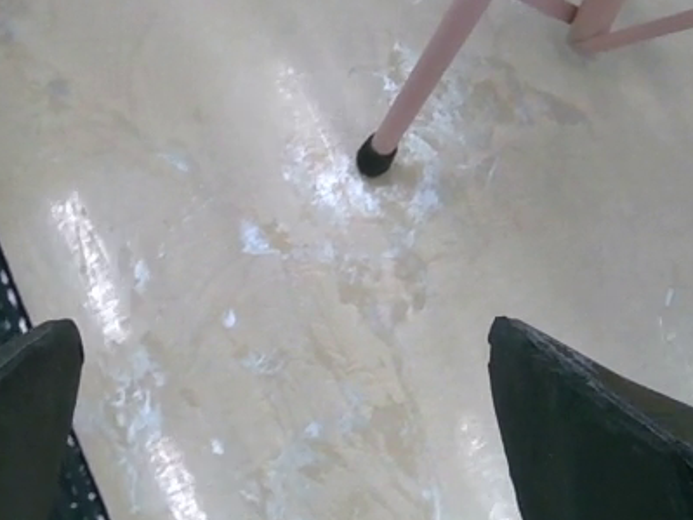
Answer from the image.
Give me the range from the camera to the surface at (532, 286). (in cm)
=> 42.0 cm, roughly.
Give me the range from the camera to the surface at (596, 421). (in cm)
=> 10.2 cm, roughly.
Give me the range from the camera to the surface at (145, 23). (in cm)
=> 46.6 cm, roughly.
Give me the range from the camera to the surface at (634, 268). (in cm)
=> 41.8 cm, roughly.
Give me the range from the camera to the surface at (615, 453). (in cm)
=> 9.7 cm, roughly.
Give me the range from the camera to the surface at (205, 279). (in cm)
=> 43.2 cm, roughly.
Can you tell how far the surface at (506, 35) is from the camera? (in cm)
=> The camera is 44.7 cm from the surface at (506, 35).
